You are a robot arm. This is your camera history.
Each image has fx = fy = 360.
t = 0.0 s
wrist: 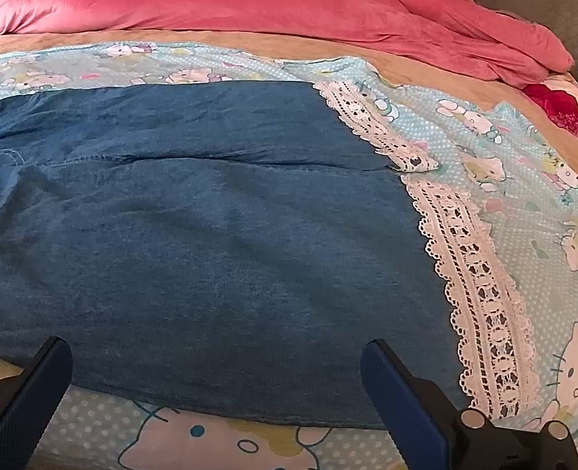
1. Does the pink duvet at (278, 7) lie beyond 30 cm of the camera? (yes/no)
Yes
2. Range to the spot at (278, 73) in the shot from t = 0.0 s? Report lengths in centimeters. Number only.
47.8
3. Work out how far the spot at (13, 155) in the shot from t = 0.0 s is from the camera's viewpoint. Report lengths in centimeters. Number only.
24.3
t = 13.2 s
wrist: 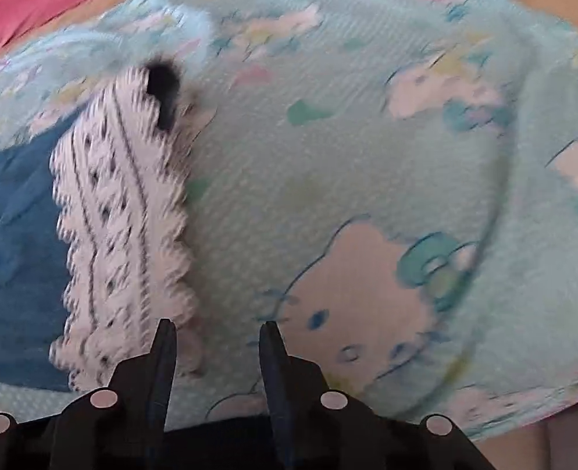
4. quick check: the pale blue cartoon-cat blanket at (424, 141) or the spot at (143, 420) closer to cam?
spot at (143, 420)
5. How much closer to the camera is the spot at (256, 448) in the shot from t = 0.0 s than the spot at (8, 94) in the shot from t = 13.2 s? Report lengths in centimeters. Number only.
20.6
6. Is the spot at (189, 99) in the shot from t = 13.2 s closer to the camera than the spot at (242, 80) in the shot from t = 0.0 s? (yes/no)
Yes
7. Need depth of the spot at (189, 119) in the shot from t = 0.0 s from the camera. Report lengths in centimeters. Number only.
33.0
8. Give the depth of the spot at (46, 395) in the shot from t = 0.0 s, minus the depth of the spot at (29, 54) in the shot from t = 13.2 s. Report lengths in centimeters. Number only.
-35.0
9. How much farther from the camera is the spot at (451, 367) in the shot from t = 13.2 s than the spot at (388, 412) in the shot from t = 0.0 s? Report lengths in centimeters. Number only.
4.6
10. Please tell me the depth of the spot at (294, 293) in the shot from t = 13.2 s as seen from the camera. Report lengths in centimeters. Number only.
15.1
